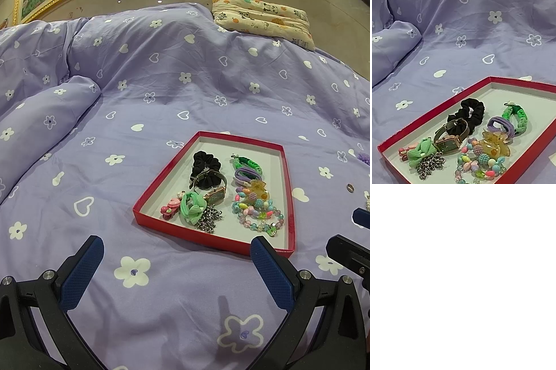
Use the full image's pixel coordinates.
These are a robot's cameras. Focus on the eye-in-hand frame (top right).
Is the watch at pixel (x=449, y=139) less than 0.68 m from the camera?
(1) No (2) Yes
(2)
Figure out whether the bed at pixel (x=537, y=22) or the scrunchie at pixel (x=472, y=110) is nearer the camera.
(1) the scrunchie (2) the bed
(1)
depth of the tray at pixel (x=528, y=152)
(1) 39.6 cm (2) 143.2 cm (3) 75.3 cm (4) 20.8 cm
(4)
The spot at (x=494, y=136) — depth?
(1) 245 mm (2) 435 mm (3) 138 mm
(1)
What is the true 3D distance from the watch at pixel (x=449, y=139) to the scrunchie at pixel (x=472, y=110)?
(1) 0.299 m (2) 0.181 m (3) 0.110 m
(3)
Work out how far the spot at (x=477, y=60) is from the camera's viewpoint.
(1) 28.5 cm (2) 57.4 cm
(2)
